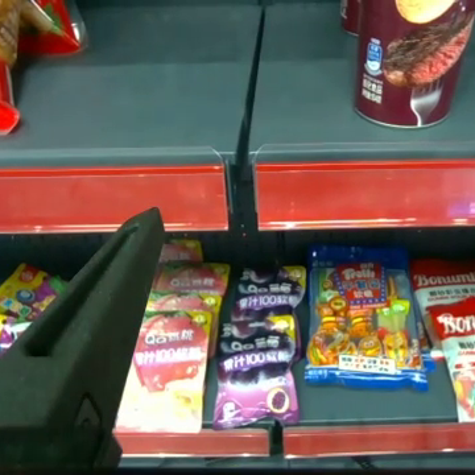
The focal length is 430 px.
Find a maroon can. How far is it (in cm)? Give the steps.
Location: (414, 31)
Edges: (357, 59), (459, 65)
Span in pixels = √((459 - 357)² + (65 - 59)²) = 102 px
True span ≈ 6.1 cm
Distance from the camera = focal length × true span / span in pixels = 430 × 6.1 / 102 = 25.7 cm
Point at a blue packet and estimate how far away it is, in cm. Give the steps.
Location: (364, 354)
Edges: (312, 315), (418, 319)
Span in pixels = √((418 - 312)² + (319 - 315)²) = 106 px
True span ≈ 15.6 cm
Distance from the camera = focal length × true span / span in pixels = 430 × 15.6 / 106 = 63.3 cm
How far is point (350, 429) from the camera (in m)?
0.56
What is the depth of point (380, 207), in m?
0.26
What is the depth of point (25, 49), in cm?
39.4
